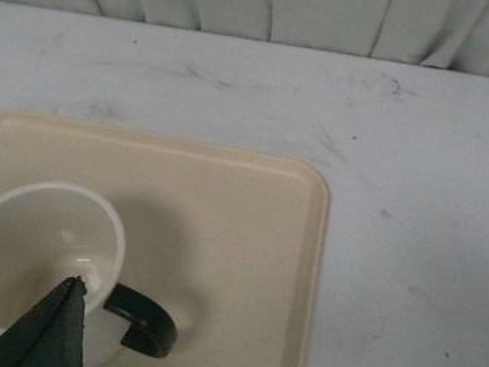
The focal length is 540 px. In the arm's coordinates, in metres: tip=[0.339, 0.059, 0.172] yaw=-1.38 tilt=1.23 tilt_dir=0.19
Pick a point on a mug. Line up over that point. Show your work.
Mug: pixel (47, 233)
Where the gripper would land: below the picture
Offset right in the picture ≈ -0.131 m
Offset up in the picture ≈ 0.140 m
Picture right, in the arm's axes = (cos(yaw), sin(yaw)) = (cos(-1.38), sin(-1.38)) = (0.190, -0.982)
Picture up, in the arm's axes = (-sin(yaw), cos(yaw)) = (0.982, 0.190)
Move = offset right × picture right + offset up × picture up = -0.131 × (0.190, -0.982) + 0.140 × (0.982, 0.190) = (0.113, 0.155) m
Goal = tip + move = (0.339, 0.059) + (0.113, 0.155) = (0.452, 0.214) m
Length of the move = √(0.113² + 0.155²) = 0.192 m
Lined up before moving (within 0.02 m)? 0.192 ≥ 0.02, so no
